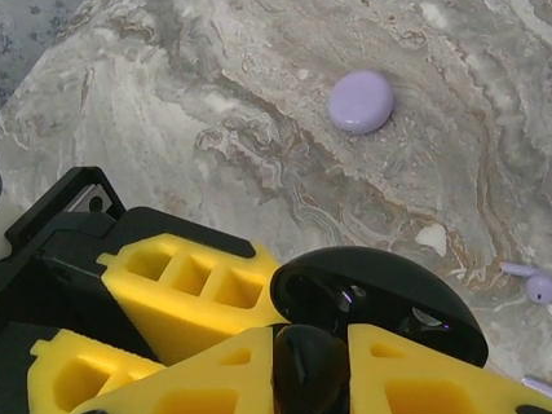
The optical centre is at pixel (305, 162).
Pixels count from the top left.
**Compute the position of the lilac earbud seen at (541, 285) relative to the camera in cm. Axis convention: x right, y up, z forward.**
(13.0, -6.8, 27.7)

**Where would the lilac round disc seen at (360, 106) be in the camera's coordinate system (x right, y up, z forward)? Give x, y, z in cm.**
(3.9, 4.0, 36.6)

